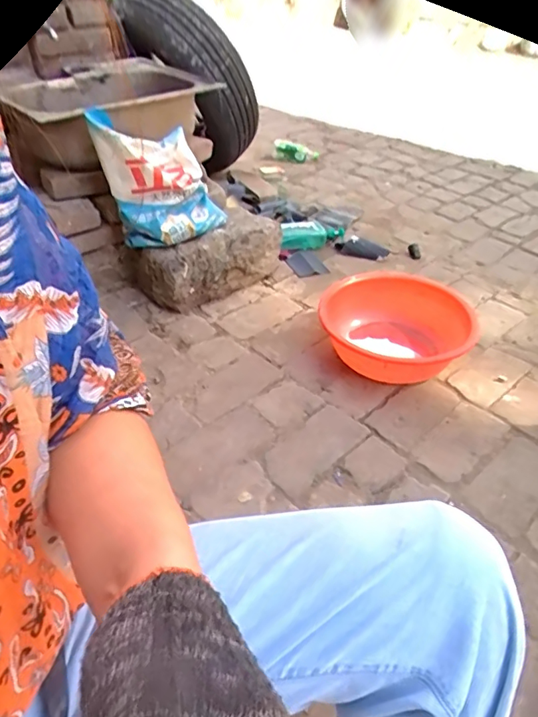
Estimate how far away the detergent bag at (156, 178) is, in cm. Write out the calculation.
Edges: (99, 108), (145, 248)
Physical size ≈ 37.6 cm
Size in the image = √((145 − 99)² + (248 − 108)²) = 147 px
Focal length ≈ 500 px
Distance = focal length × physical size ÷ size in the image = 500 × 37.6 ÷ 147 = 127.9 cm
